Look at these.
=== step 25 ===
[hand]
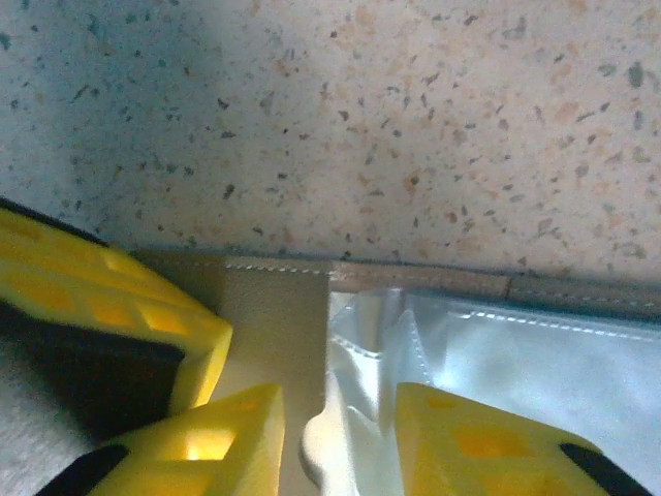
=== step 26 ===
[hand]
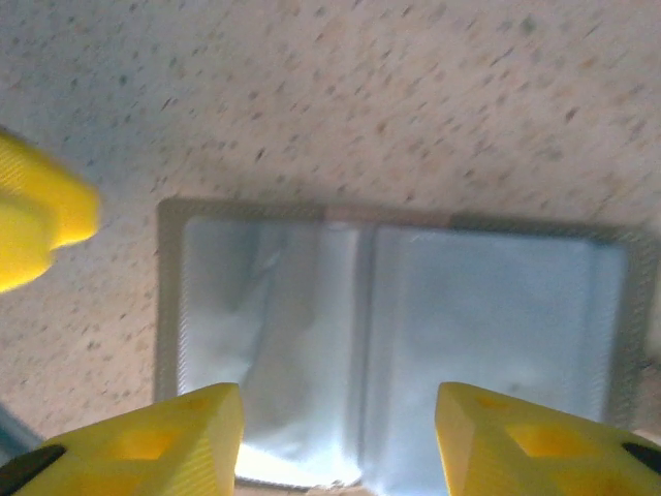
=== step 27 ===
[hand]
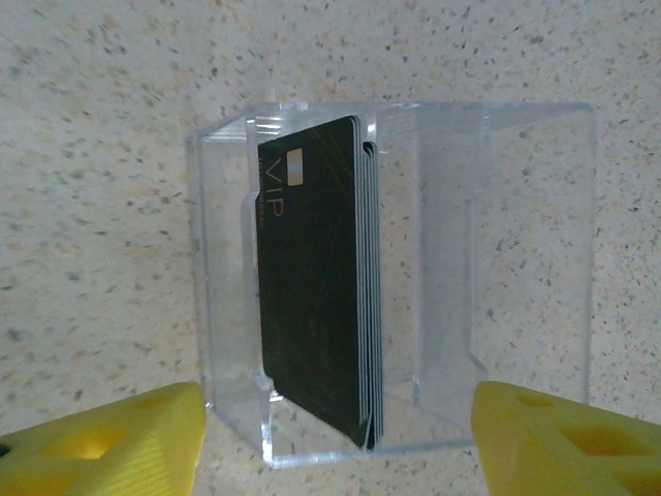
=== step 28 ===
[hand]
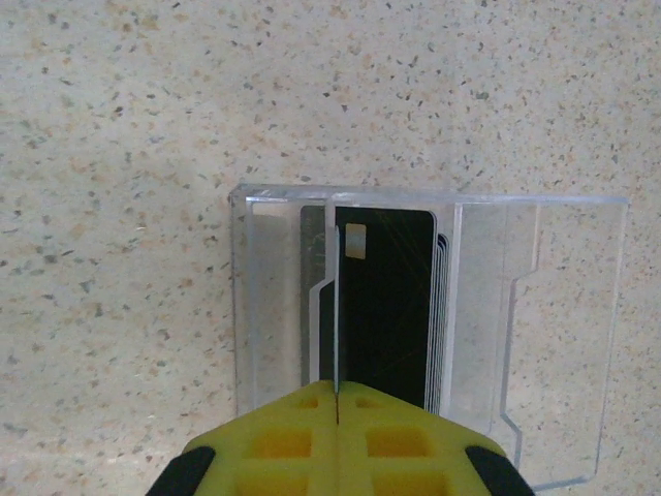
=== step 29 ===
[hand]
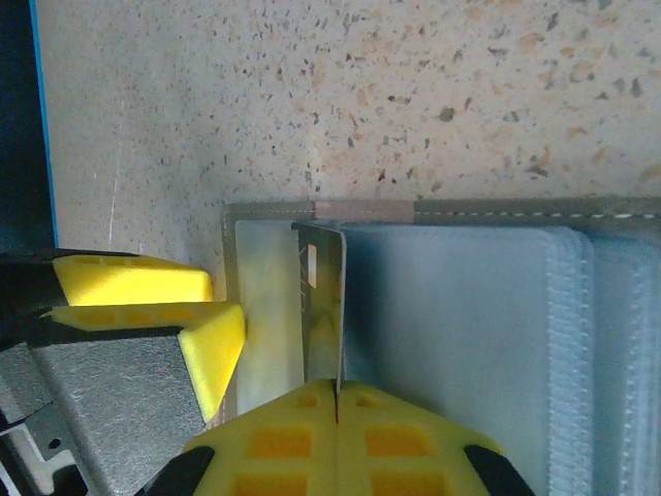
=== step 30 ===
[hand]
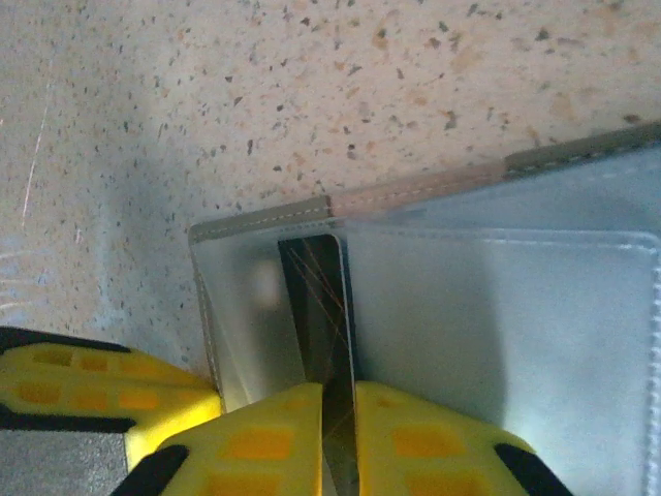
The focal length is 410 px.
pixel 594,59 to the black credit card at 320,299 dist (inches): 2.8
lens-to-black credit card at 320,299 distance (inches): 3.9
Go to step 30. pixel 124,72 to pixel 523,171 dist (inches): 5.9
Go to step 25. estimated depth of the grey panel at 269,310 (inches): 4.4
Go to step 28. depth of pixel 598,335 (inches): 9.5
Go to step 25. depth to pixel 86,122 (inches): 4.3
